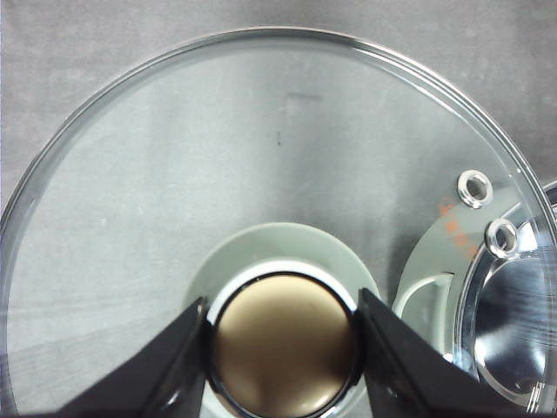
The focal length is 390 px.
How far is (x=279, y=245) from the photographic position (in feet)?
0.40

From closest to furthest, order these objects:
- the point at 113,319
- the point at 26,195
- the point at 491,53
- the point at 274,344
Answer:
the point at 274,344, the point at 26,195, the point at 113,319, the point at 491,53

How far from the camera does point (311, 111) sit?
0.42 metres

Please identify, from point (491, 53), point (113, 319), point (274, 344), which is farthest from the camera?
point (491, 53)

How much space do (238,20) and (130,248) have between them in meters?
0.27

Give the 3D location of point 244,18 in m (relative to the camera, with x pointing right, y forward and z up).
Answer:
(-0.049, 0.430, 0.205)

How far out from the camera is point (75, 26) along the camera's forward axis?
1.366 ft

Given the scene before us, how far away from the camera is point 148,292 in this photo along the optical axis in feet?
1.32

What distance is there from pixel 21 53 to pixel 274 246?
0.43 meters

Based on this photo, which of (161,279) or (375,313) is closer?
(375,313)

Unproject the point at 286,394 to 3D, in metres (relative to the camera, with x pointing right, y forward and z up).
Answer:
(-0.001, 0.104, -0.049)

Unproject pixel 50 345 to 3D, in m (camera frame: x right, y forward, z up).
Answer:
(-0.228, 0.379, -0.131)

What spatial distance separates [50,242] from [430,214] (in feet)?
1.25

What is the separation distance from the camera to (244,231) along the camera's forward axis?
131mm

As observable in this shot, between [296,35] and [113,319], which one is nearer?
[296,35]

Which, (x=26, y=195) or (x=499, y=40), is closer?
(x=26, y=195)

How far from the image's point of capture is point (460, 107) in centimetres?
17.2

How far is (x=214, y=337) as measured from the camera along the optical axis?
0.349 ft

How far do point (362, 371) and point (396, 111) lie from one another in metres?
0.35

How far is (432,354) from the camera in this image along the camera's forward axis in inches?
3.47

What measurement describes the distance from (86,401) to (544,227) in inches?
7.22

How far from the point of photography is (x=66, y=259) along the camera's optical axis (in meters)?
0.39

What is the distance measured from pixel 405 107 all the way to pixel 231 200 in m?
0.21
